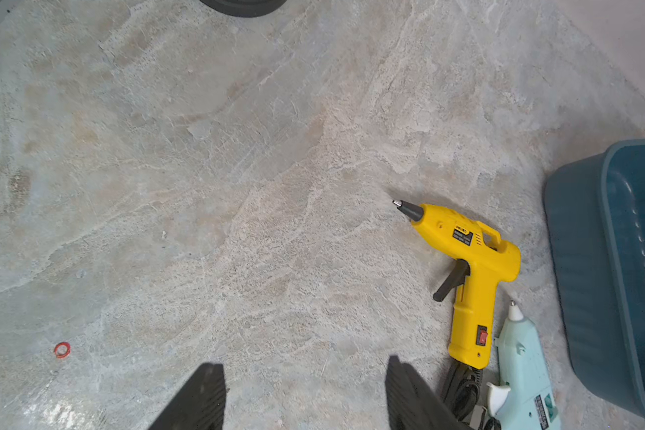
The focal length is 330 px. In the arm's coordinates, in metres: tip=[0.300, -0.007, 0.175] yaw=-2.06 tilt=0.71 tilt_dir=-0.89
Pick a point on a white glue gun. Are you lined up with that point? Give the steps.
White glue gun: at (522, 405)
Going straight down, the gripper lands at: (236, 296)
Offset right in the image ≈ 0.243 m
Offset up in the image ≈ -0.091 m
Image right, in the arm's axes = (cos(yaw), sin(yaw)) = (cos(-2.06), sin(-2.06)) = (-0.470, -0.883)
Image up, in the arm's axes = (-sin(yaw), cos(yaw)) = (0.883, -0.470)
Move = offset right × image right + offset up × image up = 0.243 × (-0.470, -0.883) + (-0.091) × (0.883, -0.470) = (-0.195, -0.172) m
Goal = tip + move = (0.300, -0.007) + (-0.195, -0.172) = (0.105, -0.179) m
Distance to move = √((-0.195)² + (-0.172)²) = 0.260 m
Lined up (within 0.02 m)? 0.260 ≥ 0.02, so no
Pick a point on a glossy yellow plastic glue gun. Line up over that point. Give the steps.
Glossy yellow plastic glue gun: at (489, 260)
Going straight down, the gripper lands at: (236, 296)
Offset right in the image ≈ 0.216 m
Offset up in the image ≈ 0.022 m
Image right, in the arm's axes = (cos(yaw), sin(yaw)) = (cos(-2.06), sin(-2.06)) = (-0.470, -0.883)
Image up, in the arm's axes = (-sin(yaw), cos(yaw)) = (0.883, -0.470)
Move = offset right × image right + offset up × image up = 0.216 × (-0.470, -0.883) + 0.022 × (0.883, -0.470) = (-0.082, -0.201) m
Goal = tip + move = (0.300, -0.007) + (-0.082, -0.201) = (0.218, -0.208) m
Distance to move = √((-0.082)² + (-0.201)²) = 0.217 m
Lined up before moving (within 0.02 m)? 0.217 ≥ 0.02, so no
